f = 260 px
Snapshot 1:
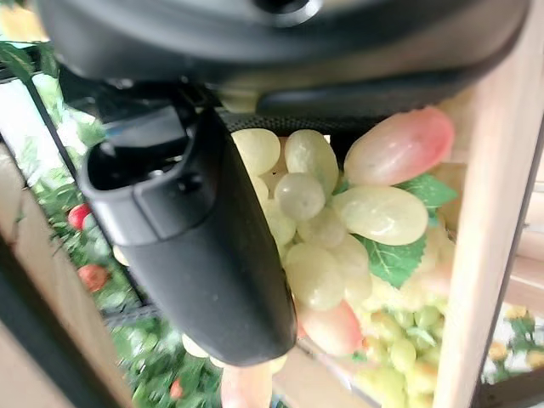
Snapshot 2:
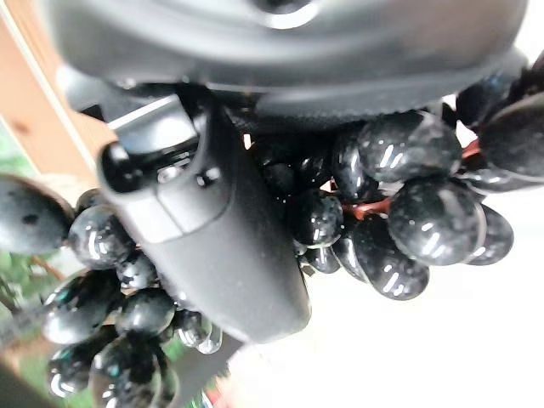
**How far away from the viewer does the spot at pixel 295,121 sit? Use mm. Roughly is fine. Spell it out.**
eighty millimetres

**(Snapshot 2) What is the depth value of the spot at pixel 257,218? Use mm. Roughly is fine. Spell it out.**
seventy-four millimetres

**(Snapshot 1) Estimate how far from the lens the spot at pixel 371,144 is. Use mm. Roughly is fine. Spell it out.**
ninety-three millimetres

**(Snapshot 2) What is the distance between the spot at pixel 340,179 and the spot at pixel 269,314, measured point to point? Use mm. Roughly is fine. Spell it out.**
fifty-three millimetres

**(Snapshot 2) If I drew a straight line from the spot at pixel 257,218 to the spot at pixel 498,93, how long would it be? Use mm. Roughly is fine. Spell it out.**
eighty-three millimetres

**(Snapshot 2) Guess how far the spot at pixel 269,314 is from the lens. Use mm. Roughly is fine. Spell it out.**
ninety-one millimetres

